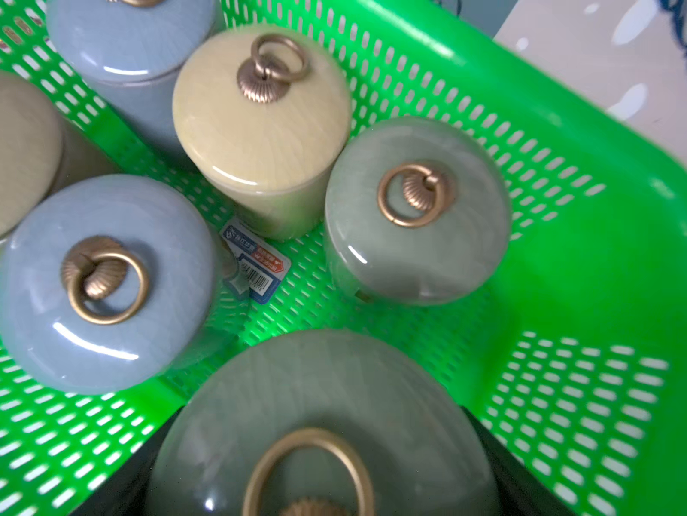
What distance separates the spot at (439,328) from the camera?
Approximately 8 in
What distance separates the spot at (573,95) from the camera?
Approximately 5 in
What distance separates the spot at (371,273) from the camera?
Approximately 5 in
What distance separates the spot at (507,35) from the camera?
Approximately 10 in
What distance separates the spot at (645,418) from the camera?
Approximately 5 in
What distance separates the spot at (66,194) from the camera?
Approximately 4 in
